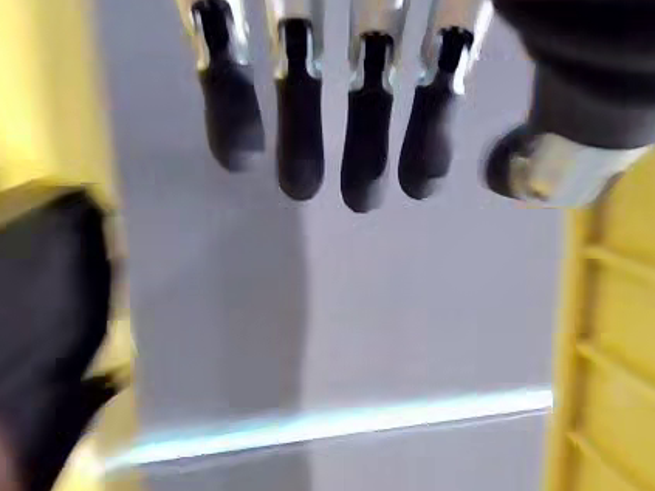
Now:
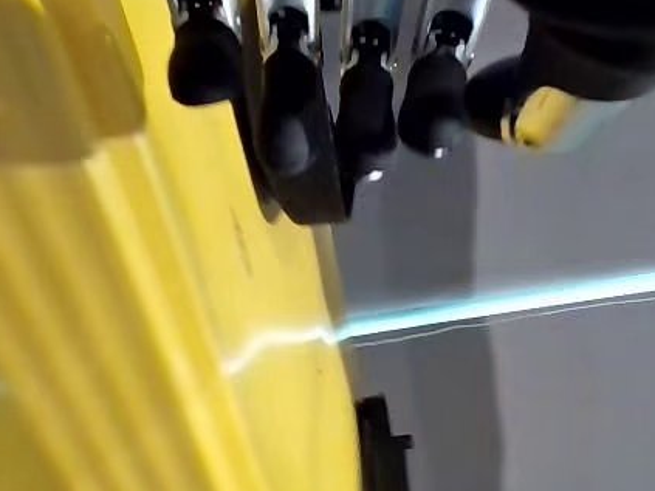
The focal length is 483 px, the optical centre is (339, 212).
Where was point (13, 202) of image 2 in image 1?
out of view
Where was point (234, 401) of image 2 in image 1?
out of view
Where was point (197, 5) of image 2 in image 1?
moved
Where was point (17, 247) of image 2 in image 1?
out of view
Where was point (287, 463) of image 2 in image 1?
out of view
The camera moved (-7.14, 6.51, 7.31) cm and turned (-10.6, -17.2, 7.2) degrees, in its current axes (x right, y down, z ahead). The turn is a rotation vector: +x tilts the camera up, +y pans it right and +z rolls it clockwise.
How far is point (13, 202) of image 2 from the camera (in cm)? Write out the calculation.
In image 1: out of view, so can't triangulate
Depth by eye ~ 9.5 cm
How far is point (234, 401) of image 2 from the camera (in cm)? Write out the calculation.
In image 1: out of view, so can't triangulate
Depth by eye ~ 13.1 cm
